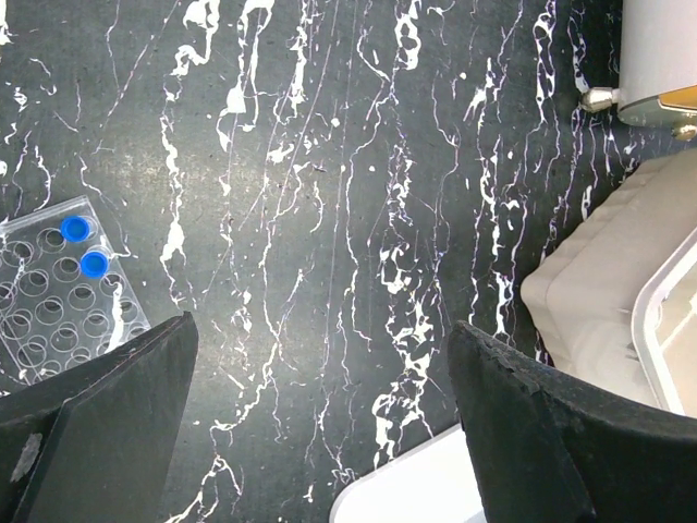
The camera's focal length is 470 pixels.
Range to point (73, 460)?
The range from the camera to point (73, 460) is 7.4 centimetres.
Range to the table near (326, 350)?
The range from the camera to the table near (326, 350) is 39.3 centimetres.
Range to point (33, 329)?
The range from the camera to point (33, 329) is 28.8 centimetres.
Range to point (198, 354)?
The range from the camera to point (198, 354) is 34.4 centimetres.
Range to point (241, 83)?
The range from the camera to point (241, 83) is 33.6 centimetres.
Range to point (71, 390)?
The range from the camera to point (71, 390) is 8.2 centimetres.
